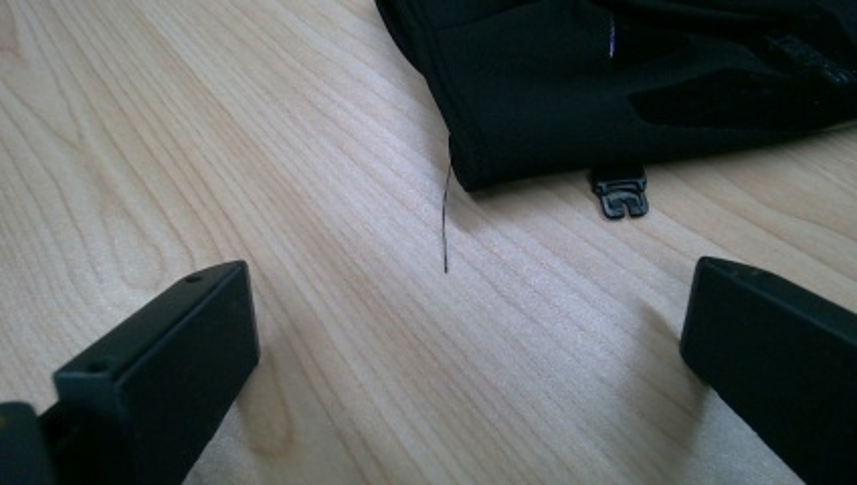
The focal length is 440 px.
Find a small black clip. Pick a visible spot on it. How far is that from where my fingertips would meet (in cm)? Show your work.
Where the fingertips would meet: at (462, 267), depth ≈ 11.2 cm
Small black clip: at (617, 182), depth ≈ 11.5 cm
Forward = object depth - fingertip depth = 11.5 - 11.2 = 0.3 cm
Right of the fingertips ≈ 4.1 cm
Down from the fingertips ≈ -2.2 cm
Straight-line distance = √(forward² + right² + down²) = √(0.3² + 4.1² + (-2.2)²) = 4.7 cm
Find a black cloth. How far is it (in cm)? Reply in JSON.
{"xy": [579, 85], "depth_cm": 11.9}
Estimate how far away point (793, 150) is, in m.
0.12
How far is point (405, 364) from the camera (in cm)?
9.6
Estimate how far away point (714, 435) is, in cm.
8.9
